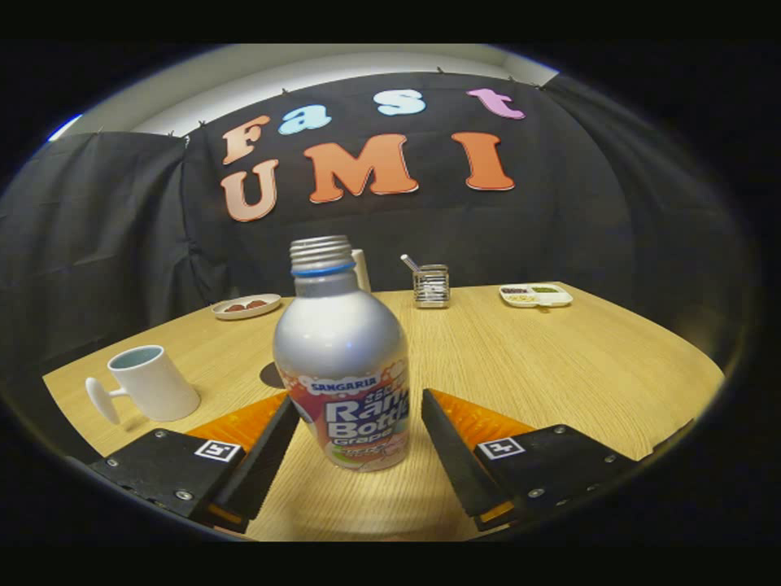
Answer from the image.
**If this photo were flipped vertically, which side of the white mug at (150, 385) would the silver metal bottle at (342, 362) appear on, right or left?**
Right.

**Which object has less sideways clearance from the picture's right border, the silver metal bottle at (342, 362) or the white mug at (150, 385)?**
The silver metal bottle.

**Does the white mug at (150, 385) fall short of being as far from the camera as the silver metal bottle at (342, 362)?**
No.

